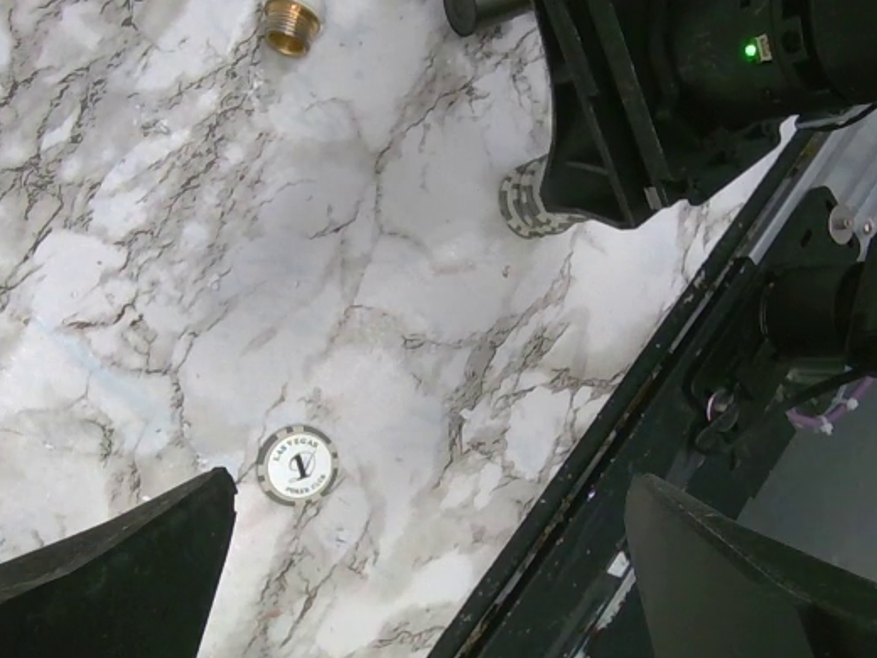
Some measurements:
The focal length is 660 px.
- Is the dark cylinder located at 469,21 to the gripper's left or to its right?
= right
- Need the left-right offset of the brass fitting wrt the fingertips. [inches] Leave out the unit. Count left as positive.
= 2.5
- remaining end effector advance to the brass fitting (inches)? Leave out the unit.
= 9.0
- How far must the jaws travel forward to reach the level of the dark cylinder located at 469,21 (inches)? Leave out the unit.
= 10.9
